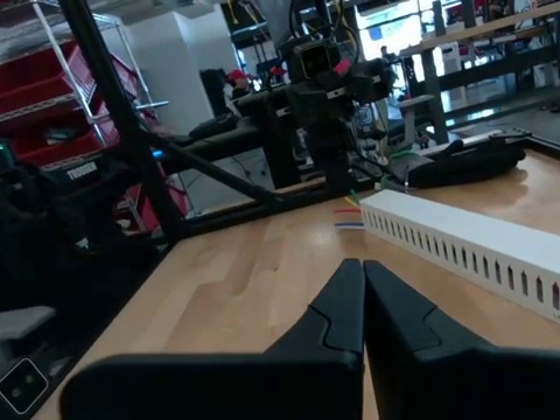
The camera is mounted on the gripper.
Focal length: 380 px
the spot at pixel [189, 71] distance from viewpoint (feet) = 11
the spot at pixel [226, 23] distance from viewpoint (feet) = 11
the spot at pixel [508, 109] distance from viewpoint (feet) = 8
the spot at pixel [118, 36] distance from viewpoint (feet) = 10
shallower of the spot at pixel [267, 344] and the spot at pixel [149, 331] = spot at pixel [267, 344]
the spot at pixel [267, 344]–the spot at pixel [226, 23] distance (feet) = 12
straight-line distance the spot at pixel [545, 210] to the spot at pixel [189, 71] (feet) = 11
